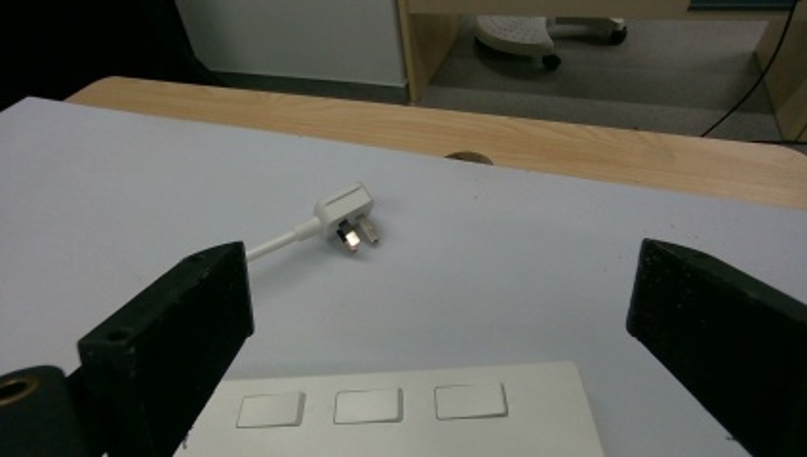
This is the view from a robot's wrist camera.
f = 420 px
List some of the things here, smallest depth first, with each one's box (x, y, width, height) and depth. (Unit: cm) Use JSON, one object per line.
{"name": "white power strip", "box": [177, 362, 426, 95], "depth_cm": 17.1}
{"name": "white power plug", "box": [247, 183, 132, 78], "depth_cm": 25.6}
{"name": "white office chair base", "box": [474, 15, 152, 55], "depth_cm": 161.9}

